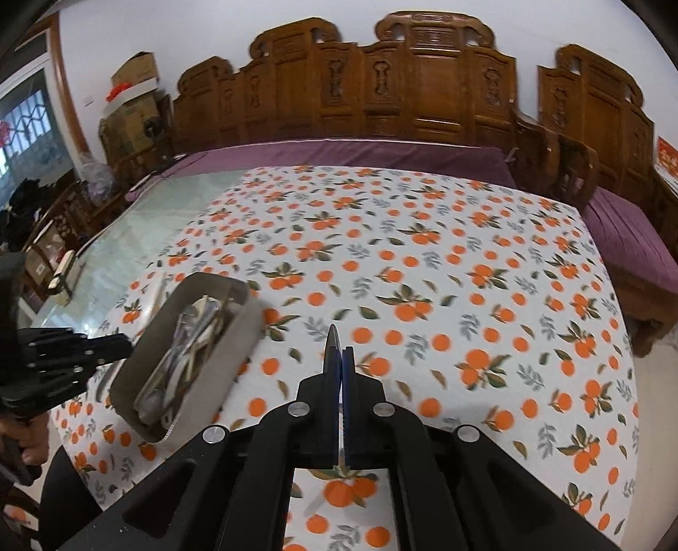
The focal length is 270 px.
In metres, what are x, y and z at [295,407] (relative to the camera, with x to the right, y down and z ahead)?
(-0.014, 0.042, 0.077)

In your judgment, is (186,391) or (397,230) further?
(397,230)

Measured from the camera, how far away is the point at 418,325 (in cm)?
28.9

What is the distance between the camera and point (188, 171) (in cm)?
124.1

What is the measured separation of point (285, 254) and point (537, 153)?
2.338ft

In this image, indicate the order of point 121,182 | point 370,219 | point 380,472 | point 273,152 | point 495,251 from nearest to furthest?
point 380,472, point 495,251, point 370,219, point 273,152, point 121,182

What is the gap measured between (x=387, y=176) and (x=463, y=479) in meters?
0.582

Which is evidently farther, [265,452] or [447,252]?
[447,252]

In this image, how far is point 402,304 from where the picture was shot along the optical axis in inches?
12.32

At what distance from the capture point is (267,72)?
1.114 metres

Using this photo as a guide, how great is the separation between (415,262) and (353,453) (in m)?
0.321

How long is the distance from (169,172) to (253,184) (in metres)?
1.150

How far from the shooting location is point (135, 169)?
1.348 metres

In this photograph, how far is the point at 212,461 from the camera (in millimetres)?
51

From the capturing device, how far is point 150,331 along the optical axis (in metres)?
0.270

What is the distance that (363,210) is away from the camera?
46.8 cm

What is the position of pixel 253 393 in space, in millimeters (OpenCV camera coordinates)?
(-91, 124, 255)

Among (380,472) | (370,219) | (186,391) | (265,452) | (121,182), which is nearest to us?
(265,452)

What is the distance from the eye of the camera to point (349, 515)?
0.524 feet

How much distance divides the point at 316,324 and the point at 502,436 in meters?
0.238

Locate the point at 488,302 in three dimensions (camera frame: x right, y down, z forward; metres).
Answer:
(0.185, 0.032, 0.296)

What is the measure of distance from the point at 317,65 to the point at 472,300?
1307 mm

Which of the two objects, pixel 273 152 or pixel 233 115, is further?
pixel 233 115
